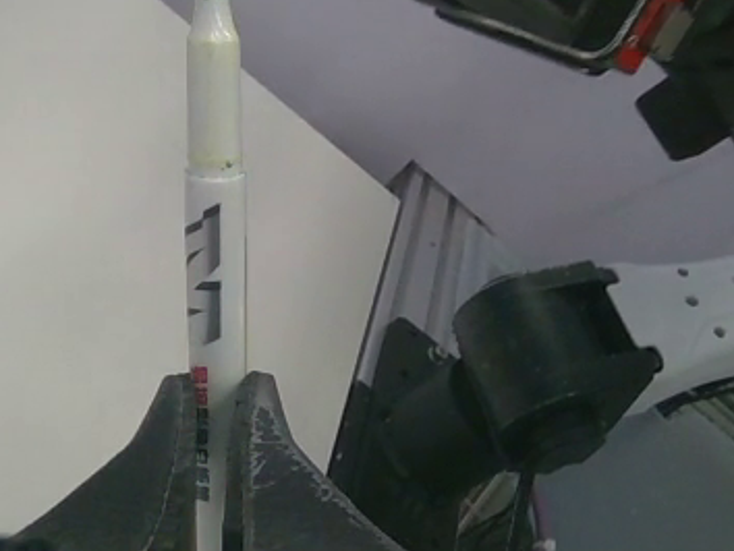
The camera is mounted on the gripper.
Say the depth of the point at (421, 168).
709mm.
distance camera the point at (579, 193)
701mm.
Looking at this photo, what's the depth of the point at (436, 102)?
671mm.
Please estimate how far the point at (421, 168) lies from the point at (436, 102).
63mm.
